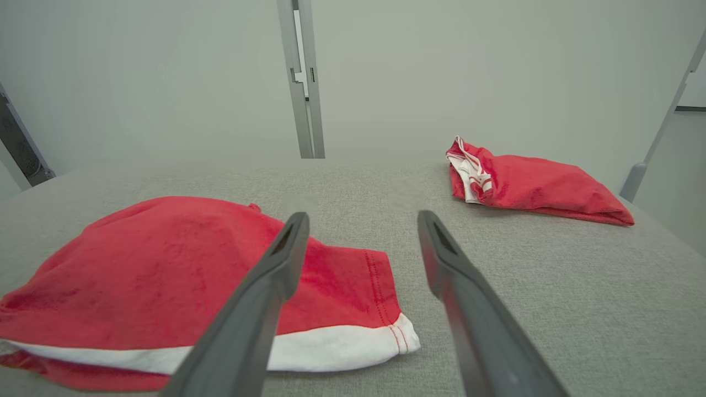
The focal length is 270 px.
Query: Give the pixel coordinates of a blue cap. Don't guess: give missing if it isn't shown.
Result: missing
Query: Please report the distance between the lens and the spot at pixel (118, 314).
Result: about 184 mm
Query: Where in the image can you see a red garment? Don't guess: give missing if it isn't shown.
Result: (182, 280)
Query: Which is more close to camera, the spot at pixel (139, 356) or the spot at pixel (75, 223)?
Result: the spot at pixel (139, 356)
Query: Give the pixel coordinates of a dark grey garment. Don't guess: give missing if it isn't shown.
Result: missing
